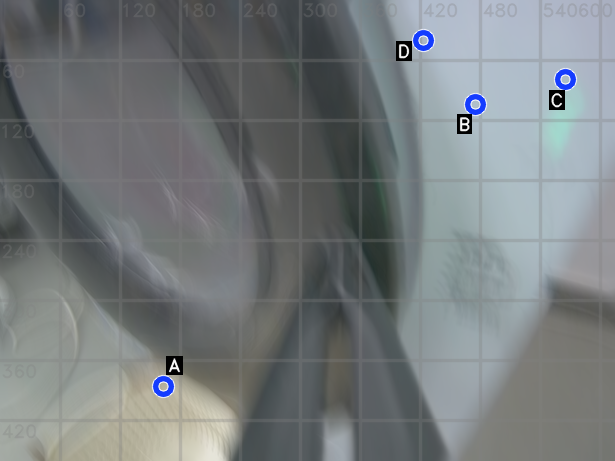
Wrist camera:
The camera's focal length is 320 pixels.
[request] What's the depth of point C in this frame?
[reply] about 9.6 centimetres
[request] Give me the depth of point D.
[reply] about 11.4 centimetres
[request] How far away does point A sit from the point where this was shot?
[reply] about 49.4 centimetres
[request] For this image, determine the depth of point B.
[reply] about 11.5 centimetres
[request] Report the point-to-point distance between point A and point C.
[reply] about 58.0 centimetres
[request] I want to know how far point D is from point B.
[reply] about 3.1 centimetres
